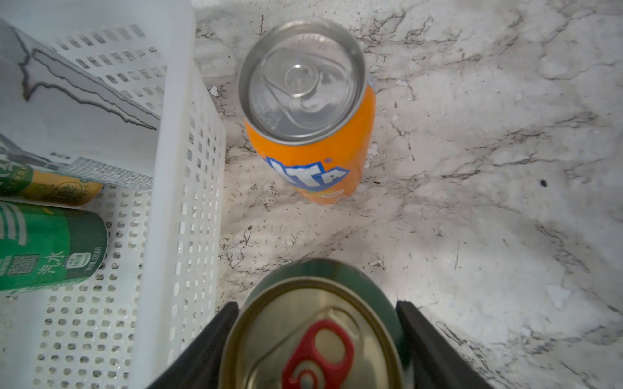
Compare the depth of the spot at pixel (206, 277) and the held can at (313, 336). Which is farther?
The spot at pixel (206, 277).
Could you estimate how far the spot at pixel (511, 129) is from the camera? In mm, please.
~183 millimetres.
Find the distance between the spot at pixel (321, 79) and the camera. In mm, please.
~88 millimetres.
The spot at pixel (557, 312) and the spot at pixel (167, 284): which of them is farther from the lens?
The spot at pixel (557, 312).
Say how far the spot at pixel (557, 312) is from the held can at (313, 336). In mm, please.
~199 millimetres.
